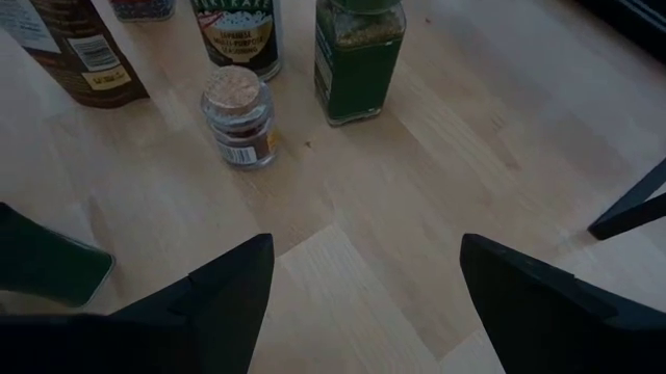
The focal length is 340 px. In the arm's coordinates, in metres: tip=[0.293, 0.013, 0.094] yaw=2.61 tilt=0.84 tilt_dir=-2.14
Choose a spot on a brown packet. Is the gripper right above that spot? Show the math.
Brown packet: pixel (78, 52)
Spot straight below the gripper: (349, 300)
Offset right in the picture ~ -0.166 m
Offset up in the picture ~ 0.133 m
Picture right, in the arm's axes = (cos(yaw), sin(yaw)) = (cos(2.61), sin(2.61)) = (-0.862, 0.507)
Picture up, in the arm's axes = (-sin(yaw), cos(yaw)) = (-0.507, -0.862)
Move = offset right * picture right + offset up * picture up = -0.166 * (-0.862, 0.507) + 0.133 * (-0.507, -0.862) = (0.076, -0.199) m
Target = tip + move = (0.293, 0.013) + (0.076, -0.199) = (0.369, -0.186) m
Length of the move = sqrt(0.076**2 + (-0.199)**2) = 0.213 m
Lined up (within 0.02 m)? 0.213 >= 0.02, so no
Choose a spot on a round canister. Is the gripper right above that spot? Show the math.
Round canister: pixel (236, 31)
Spot straight below the gripper: (349, 300)
Offset right in the picture ~ -0.075 m
Offset up in the picture ~ 0.157 m
Picture right, in the arm's axes = (cos(yaw), sin(yaw)) = (cos(2.61), sin(2.61)) = (-0.862, 0.507)
Picture up, in the arm's axes = (-sin(yaw), cos(yaw)) = (-0.507, -0.862)
Move = offset right * picture right + offset up * picture up = -0.075 * (-0.862, 0.507) + 0.157 * (-0.507, -0.862) = (-0.015, -0.173) m
Target = tip + move = (0.293, 0.013) + (-0.015, -0.173) = (0.278, -0.160) m
Length of the move = sqrt((-0.015)**2 + (-0.173)**2) = 0.174 m
Lined up (within 0.02 m)? 0.174 >= 0.02, so no
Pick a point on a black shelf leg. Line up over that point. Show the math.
Black shelf leg: pixel (635, 208)
Spot straight below the gripper: (349, 300)
Offset right in the picture ~ 0.172 m
Offset up in the picture ~ 0.049 m
Picture right, in the arm's axes = (cos(yaw), sin(yaw)) = (cos(2.61), sin(2.61)) = (-0.862, 0.507)
Picture up, in the arm's axes = (-sin(yaw), cos(yaw)) = (-0.507, -0.862)
Move = offset right * picture right + offset up * picture up = 0.172 * (-0.862, 0.507) + 0.049 * (-0.507, -0.862) = (-0.173, 0.045) m
Target = tip + move = (0.293, 0.013) + (-0.173, 0.045) = (0.120, 0.058) m
Length of the move = sqrt((-0.173)**2 + 0.045**2) = 0.179 m
Lined up to begin with (within 0.02 m)? 0.179 >= 0.02, so no
